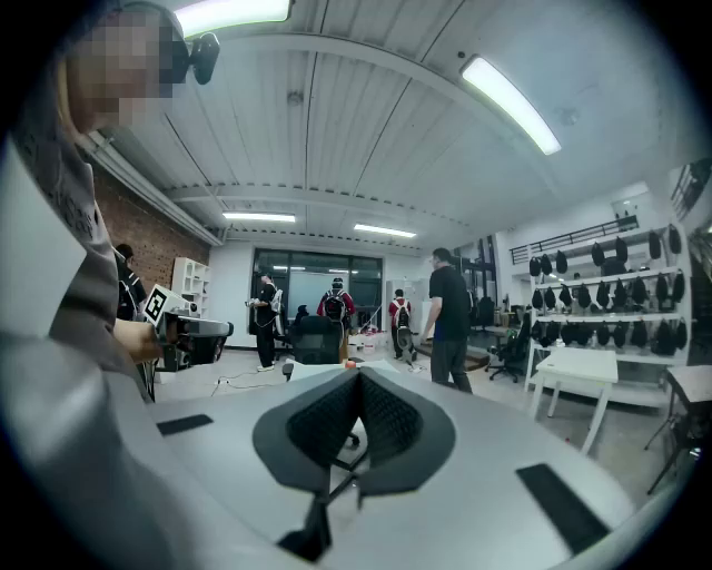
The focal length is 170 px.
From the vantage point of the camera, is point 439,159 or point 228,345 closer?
point 439,159

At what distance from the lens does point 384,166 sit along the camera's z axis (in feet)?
6.073

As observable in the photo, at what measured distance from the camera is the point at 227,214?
7.054ft

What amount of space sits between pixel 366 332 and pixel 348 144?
4.029 metres

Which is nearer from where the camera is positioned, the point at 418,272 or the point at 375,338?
the point at 375,338

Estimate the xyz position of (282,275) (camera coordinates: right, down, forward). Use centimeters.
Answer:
(-206.3, -27.2, 421.6)

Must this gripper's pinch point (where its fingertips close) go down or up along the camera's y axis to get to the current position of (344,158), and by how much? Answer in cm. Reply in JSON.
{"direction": "up", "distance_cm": 158.2}

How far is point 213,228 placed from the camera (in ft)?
10.840

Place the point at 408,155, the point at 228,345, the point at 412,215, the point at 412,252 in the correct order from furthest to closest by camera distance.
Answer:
the point at 412,252 → the point at 228,345 → the point at 412,215 → the point at 408,155

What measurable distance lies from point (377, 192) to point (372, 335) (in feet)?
10.455

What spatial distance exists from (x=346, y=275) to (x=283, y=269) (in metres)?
1.751

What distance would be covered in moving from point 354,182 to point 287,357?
3.580m

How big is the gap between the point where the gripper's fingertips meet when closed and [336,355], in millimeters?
1683

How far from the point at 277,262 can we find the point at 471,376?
16.351ft

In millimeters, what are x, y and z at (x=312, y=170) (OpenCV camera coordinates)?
(-631, -1520, 1925)

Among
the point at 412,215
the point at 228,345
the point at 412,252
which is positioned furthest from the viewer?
the point at 412,252

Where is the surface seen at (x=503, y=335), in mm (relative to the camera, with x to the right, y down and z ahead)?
(2335, 811, 2183)

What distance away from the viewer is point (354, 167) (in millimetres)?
1886

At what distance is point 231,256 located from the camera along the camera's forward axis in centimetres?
363.4

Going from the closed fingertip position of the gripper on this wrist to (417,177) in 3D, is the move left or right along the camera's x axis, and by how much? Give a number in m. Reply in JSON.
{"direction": "right", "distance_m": 0.803}

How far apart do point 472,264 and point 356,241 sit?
156.60 inches

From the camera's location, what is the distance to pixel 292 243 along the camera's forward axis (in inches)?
161.10

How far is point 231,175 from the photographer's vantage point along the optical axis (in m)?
1.774

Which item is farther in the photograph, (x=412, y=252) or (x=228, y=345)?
(x=412, y=252)

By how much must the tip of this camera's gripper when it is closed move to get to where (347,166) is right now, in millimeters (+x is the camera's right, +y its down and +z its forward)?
(-147, -1570, 1764)

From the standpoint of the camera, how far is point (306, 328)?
1.593 meters

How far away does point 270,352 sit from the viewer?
279.0cm
